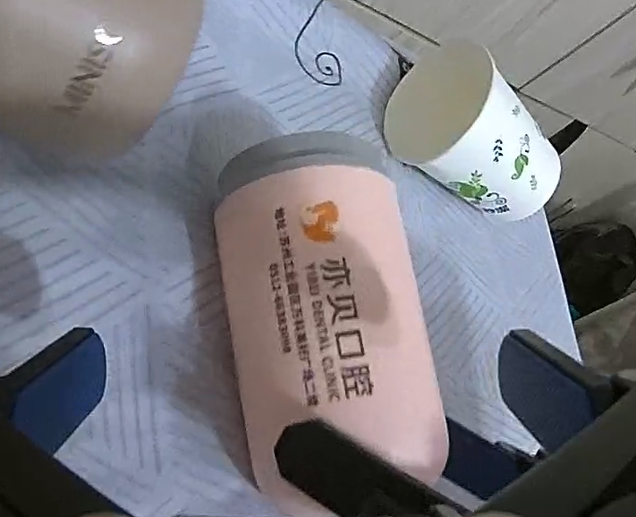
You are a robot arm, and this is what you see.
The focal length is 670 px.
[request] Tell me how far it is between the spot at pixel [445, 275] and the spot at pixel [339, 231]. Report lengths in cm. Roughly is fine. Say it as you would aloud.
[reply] Thirteen centimetres.
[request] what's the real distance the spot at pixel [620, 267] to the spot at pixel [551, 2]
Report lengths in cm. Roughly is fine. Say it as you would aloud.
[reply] Seventy centimetres.
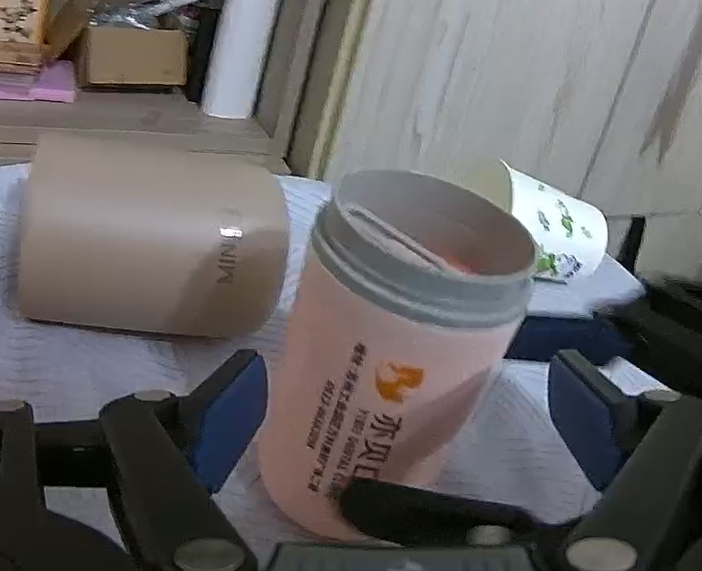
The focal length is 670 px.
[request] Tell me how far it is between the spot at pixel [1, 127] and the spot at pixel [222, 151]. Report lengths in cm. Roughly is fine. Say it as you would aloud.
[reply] Twenty-three centimetres.
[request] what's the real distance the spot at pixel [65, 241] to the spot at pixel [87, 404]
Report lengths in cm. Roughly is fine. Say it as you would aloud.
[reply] Six centimetres.
